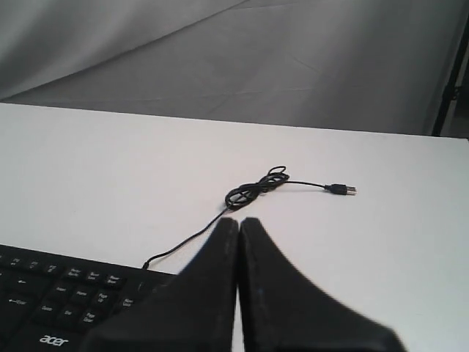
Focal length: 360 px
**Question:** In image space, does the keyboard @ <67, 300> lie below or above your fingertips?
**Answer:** below

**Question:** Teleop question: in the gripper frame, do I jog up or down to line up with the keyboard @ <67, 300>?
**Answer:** down

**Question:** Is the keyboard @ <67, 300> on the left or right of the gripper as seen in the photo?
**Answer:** left

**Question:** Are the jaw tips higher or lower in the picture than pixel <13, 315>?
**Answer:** higher

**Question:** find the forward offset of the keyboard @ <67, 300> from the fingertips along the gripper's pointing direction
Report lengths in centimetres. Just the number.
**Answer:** 12.1

